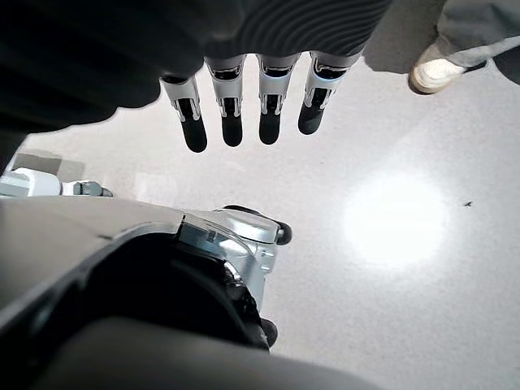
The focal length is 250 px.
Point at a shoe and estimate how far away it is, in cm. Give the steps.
Pixel: (434, 72)
Opposite edges: (418, 59), (448, 84)
Size in pixels = √((448 − 418)² + (84 − 59)²) = 39 px
Physical size ≈ 9.0 cm
Distance = focal length × physical size ÷ size in pixels = 250 × 9.0 ÷ 39 = 57.7 cm
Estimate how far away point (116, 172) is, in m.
0.78
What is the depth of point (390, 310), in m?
0.54
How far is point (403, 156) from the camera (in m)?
0.58
